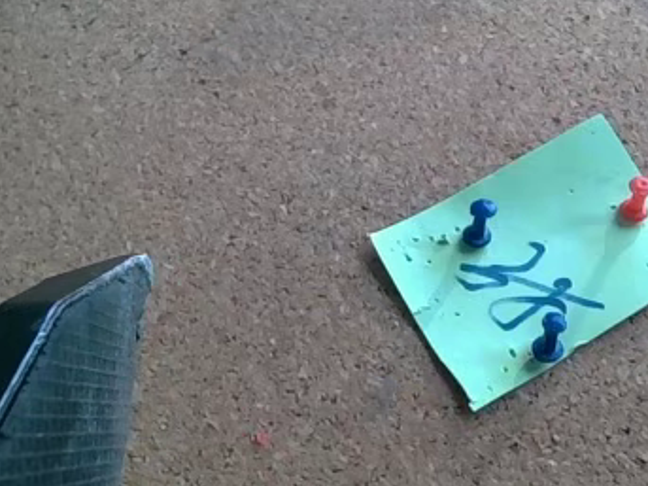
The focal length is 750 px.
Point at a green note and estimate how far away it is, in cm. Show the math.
Pixel: (478, 301)
Opposite edges: (499, 171), (588, 340)
Span in pixels = √((588 − 499)² + (340 − 171)²) = 191 px
Physical span ≈ 5.1 cm
Depth = focal length × physical span ÷ span in pixels = 750 × 5.1 ÷ 191 = 20.0 cm
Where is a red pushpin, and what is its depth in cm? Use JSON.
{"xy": [633, 210], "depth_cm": 19.1}
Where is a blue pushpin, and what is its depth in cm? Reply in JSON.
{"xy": [478, 235], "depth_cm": 19.2}
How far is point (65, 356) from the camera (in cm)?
7.3
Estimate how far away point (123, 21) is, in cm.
24.8
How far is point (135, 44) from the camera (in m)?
0.242
